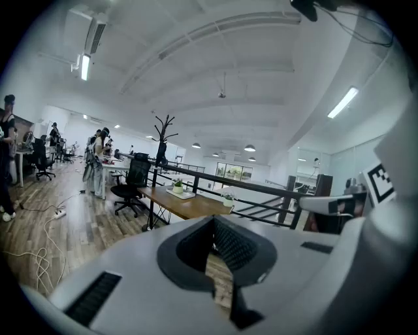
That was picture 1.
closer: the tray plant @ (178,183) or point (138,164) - the tray plant @ (178,183)
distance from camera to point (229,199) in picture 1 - 40.7 in
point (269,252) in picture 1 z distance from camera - 1.8 in
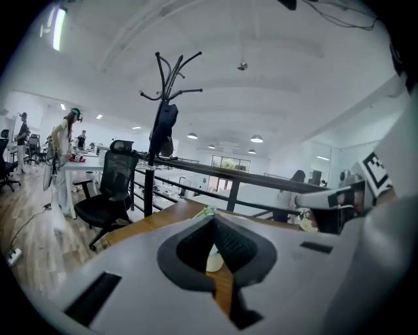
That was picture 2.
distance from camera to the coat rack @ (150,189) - 18.9 in
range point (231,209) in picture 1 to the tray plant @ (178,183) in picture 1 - 26.8 in
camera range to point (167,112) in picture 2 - 16.6 in
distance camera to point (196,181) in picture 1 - 57.1 in
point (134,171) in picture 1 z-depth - 69.5 in
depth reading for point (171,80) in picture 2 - 17.5 in
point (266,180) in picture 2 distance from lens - 25.8 in
